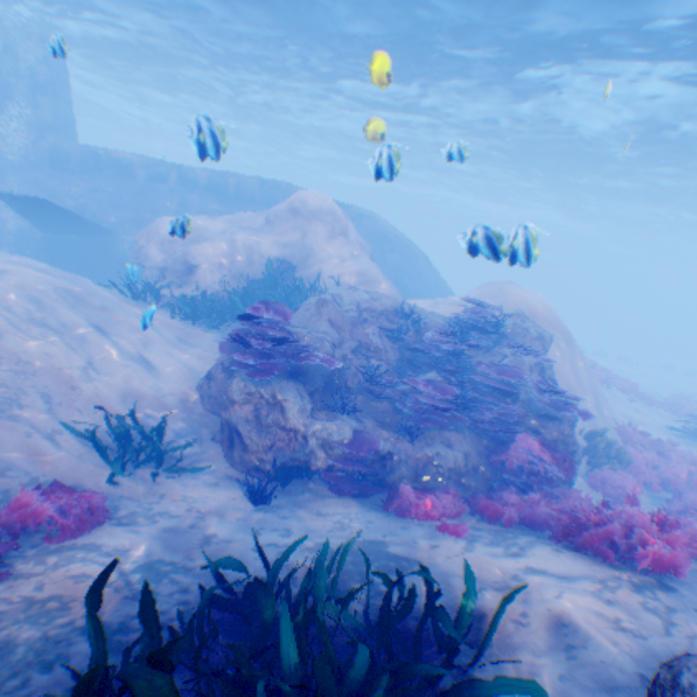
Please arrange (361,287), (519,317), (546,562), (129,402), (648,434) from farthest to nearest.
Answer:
(648,434), (361,287), (519,317), (129,402), (546,562)

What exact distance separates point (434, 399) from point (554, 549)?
361cm

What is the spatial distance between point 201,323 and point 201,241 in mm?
4350

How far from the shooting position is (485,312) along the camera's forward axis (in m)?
13.2

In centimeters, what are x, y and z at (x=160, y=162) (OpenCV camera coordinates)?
(-833, -816, 2279)

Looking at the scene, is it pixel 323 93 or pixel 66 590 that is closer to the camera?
pixel 66 590

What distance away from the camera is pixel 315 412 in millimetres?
9154

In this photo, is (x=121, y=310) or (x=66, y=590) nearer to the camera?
(x=66, y=590)

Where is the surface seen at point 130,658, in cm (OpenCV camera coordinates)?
(-173, 245, 400)

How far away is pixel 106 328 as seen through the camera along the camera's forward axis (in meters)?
10.9

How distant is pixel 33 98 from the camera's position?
2246cm

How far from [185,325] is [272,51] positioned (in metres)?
17.8

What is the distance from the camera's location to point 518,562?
5.94m

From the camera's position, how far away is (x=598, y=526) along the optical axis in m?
6.51

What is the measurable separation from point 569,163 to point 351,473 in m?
33.3

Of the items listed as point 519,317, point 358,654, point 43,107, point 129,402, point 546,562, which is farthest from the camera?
point 43,107

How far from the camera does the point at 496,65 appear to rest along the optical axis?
73.0 ft

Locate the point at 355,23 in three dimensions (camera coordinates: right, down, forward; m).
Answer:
(0.17, -12.52, 20.72)

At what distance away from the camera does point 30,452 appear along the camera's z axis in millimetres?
7440

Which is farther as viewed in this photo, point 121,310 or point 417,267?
point 417,267

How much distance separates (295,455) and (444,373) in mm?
4414

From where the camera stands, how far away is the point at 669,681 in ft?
10.4

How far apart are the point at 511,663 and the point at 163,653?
290 cm
